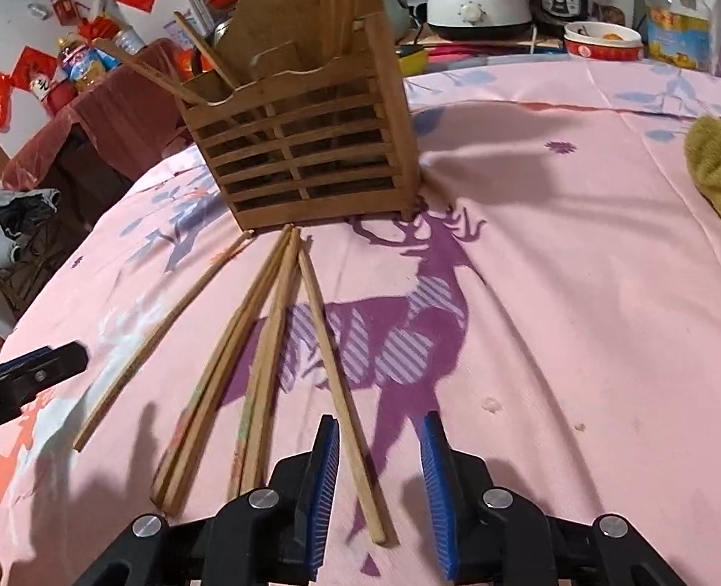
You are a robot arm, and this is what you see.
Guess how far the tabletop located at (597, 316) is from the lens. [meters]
The depth is 0.156 meters.
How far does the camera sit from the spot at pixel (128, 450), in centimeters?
It's about 18.4 centimeters away.
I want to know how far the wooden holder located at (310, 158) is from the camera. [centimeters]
I'd estimate 24.5 centimeters.
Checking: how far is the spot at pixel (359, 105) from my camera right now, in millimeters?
Close to 210 millimeters.
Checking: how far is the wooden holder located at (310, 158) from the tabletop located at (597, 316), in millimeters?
196 millimeters or so.
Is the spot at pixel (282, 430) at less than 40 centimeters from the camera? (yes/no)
yes
